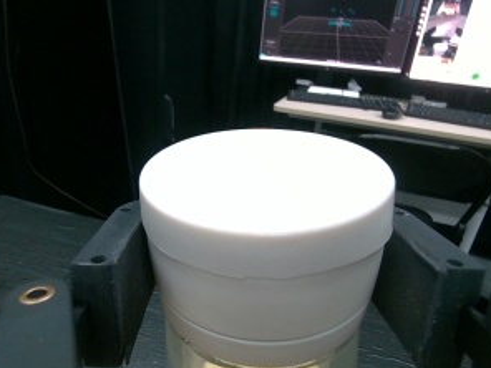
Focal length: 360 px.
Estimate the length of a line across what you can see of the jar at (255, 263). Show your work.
Physical size: about 4.9 cm
Edges: (153, 263), (380, 263)
Size in the image = 380 - 153 = 227 px
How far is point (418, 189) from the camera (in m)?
1.064
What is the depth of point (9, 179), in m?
1.365
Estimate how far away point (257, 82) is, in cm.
201.1
